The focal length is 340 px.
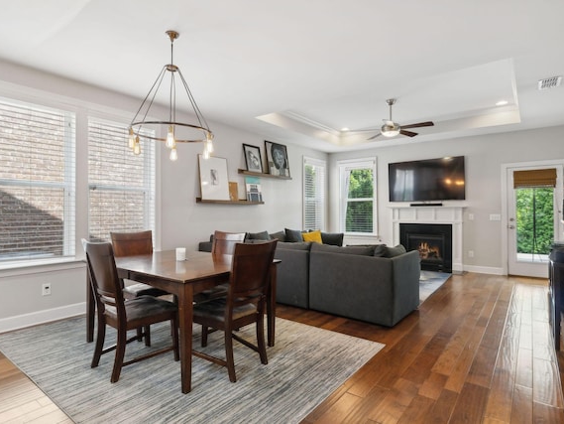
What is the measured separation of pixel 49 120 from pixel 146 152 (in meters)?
1.13

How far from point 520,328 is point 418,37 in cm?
296

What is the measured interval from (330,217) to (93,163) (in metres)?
5.47

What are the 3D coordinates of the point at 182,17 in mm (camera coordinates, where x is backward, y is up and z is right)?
(-2457, 1429, -731)

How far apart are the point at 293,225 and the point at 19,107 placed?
485 centimetres

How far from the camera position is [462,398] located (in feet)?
7.07

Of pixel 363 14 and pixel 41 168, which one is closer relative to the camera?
pixel 363 14

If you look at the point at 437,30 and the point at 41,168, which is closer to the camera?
the point at 437,30

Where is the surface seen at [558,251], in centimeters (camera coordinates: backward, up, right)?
(-301, -35, 242)

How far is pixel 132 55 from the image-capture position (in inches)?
119

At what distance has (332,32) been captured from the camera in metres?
2.69

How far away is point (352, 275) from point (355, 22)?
2.34m

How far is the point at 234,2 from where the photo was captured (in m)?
2.30

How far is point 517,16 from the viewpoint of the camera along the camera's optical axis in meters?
2.48

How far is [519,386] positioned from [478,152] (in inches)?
197

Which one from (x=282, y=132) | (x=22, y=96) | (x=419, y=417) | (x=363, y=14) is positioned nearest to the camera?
(x=419, y=417)

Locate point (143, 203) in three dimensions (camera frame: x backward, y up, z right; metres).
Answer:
(-4.36, 0.12, -1.82)

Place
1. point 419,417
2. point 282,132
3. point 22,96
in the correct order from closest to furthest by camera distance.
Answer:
point 419,417, point 22,96, point 282,132

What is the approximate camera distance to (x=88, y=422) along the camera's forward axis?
1852 millimetres

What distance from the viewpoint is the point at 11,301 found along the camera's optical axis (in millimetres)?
3222

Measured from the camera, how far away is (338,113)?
18.4ft

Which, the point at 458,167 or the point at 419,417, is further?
the point at 458,167

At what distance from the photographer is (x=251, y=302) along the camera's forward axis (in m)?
2.51
